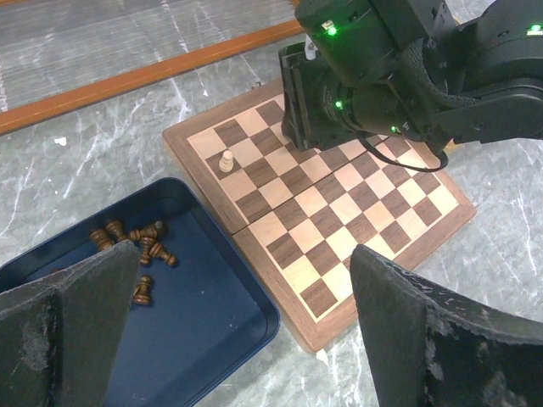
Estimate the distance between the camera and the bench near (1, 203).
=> approx. 35.8 centimeters
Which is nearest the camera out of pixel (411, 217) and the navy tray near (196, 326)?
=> the navy tray near (196, 326)
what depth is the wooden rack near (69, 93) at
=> approx. 40.2 centimeters
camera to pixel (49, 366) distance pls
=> approx. 8.4 centimeters
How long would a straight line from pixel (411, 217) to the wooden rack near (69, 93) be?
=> approx. 42.3 centimeters
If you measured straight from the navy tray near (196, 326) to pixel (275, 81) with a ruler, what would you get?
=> approx. 31.3 centimeters
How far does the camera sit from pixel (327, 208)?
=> approx. 42.3 centimeters
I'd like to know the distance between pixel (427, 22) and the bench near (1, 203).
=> approx. 40.5 centimeters
